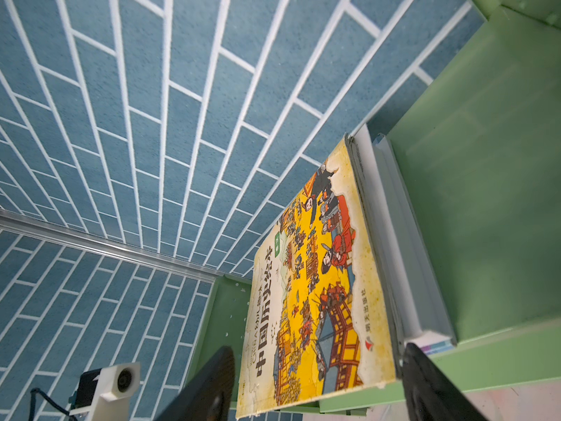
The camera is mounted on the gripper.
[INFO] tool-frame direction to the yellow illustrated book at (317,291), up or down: down
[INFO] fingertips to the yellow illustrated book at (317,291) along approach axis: 8 cm
